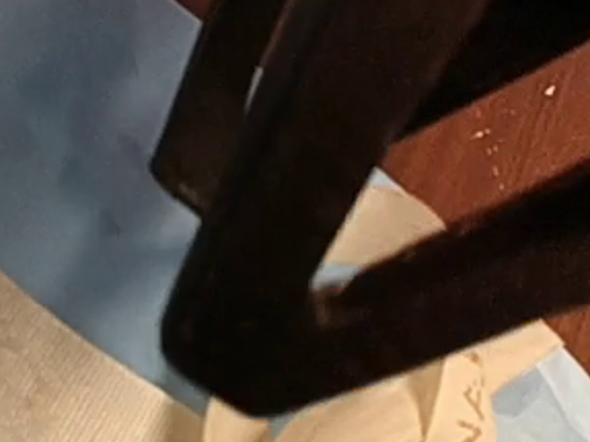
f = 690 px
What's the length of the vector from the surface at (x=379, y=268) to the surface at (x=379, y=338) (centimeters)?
0.7 cm
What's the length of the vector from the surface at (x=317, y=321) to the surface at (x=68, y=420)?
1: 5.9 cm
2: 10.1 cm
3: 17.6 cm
1
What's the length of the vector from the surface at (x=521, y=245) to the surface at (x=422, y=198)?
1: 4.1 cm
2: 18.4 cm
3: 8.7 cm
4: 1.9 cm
2
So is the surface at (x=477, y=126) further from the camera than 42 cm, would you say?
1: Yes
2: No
2
